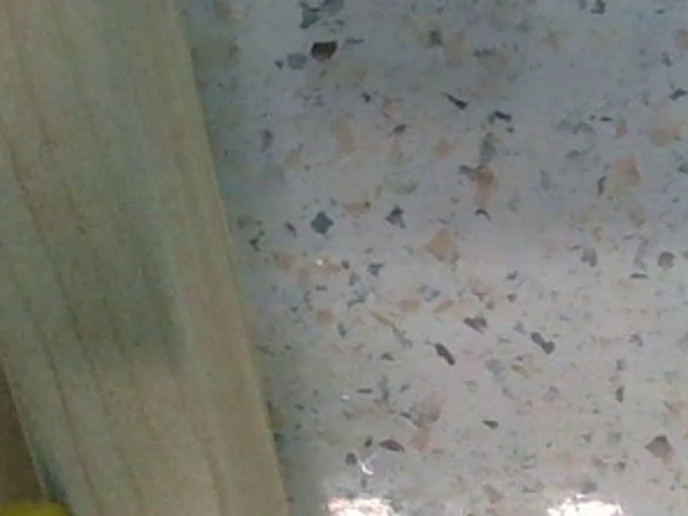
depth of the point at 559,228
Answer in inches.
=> 4.2 in
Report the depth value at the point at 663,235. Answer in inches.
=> 4.2 in
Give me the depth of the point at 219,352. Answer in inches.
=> 3.9 in
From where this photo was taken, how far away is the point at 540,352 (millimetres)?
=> 112 mm
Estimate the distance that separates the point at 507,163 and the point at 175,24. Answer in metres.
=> 0.040 m
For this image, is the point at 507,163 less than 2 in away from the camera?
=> no
